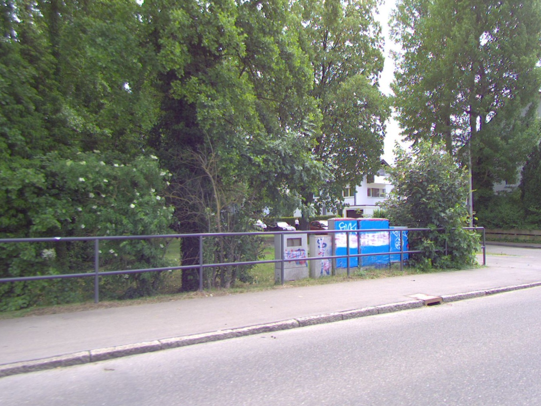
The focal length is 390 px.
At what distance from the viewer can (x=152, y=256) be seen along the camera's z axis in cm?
783

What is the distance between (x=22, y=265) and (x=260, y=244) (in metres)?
5.00

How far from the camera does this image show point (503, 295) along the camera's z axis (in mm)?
7579

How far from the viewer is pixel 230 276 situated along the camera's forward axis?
9016mm

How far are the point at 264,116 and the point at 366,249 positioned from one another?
417 centimetres

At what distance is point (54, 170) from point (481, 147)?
26431mm

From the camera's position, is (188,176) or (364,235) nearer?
(188,176)

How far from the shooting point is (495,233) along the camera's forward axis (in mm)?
26645

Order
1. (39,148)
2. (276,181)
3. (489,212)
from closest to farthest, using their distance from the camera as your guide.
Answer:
(39,148)
(276,181)
(489,212)

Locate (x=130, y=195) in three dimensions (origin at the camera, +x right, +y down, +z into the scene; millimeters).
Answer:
(-2689, -135, 7629)

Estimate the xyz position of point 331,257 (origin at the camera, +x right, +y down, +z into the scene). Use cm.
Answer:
(158, 134, 1017)

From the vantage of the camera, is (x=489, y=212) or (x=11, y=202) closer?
(x=11, y=202)

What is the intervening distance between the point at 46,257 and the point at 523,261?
45.1 feet

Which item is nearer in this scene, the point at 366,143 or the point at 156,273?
the point at 156,273

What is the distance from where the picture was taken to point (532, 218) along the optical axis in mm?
25556

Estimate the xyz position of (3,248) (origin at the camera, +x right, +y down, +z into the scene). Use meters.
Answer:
(-4.67, 0.76, 6.93)

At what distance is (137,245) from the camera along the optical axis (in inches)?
296

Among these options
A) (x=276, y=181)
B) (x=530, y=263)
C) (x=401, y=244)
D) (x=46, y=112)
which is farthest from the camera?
(x=530, y=263)

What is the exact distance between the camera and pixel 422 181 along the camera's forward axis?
454 inches

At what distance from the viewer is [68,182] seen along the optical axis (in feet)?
22.6

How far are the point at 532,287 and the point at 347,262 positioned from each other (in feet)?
13.5

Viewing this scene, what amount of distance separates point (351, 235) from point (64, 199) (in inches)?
268

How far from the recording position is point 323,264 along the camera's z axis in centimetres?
1004
